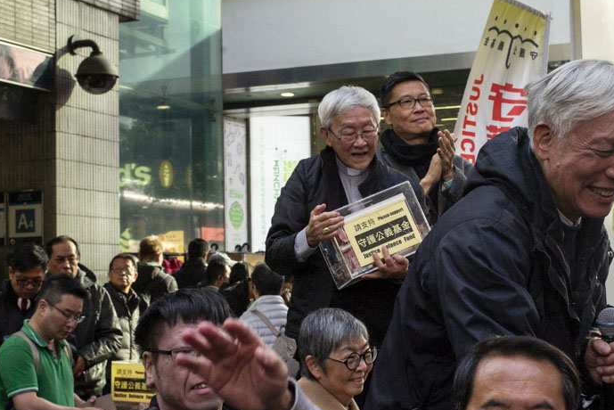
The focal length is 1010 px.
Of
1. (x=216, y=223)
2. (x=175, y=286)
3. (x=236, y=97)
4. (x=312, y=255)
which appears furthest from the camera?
(x=236, y=97)

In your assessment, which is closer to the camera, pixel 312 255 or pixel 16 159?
pixel 312 255

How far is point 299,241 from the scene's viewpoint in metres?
4.37

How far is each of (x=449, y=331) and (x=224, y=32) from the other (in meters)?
16.7

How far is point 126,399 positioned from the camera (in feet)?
18.8

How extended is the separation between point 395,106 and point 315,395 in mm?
1400

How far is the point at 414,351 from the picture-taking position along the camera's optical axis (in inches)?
103

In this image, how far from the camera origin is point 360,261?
4.27 m

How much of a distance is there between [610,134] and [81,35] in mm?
9889

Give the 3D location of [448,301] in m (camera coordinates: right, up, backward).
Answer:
(0.35, -0.24, -2.48)

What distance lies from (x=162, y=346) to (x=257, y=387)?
1506 millimetres

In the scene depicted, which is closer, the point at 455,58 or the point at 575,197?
the point at 575,197

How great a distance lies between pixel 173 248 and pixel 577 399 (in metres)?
11.8

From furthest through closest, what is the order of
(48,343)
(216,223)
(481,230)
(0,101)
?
(216,223) → (0,101) → (48,343) → (481,230)

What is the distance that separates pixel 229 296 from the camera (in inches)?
322

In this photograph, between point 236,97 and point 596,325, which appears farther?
point 236,97

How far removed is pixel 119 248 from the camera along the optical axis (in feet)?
39.7

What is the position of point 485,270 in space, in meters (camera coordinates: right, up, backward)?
(0.44, -0.16, -2.45)

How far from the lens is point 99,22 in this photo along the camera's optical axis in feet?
39.6

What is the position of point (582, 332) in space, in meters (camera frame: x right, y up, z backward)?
(0.76, -0.35, -2.76)

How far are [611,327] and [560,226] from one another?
31 cm

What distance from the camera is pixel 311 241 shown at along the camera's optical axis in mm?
4290

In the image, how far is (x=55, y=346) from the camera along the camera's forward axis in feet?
17.7
